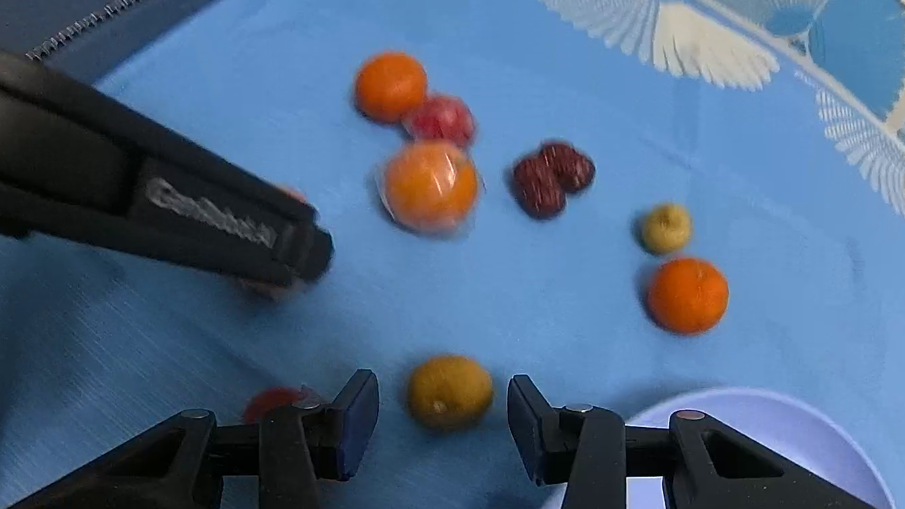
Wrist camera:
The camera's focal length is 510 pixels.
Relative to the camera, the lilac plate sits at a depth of 16.2 centimeters.
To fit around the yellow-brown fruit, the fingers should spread 2.9 centimeters.
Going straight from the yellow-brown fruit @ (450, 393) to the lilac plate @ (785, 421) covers 13.7 centimeters.
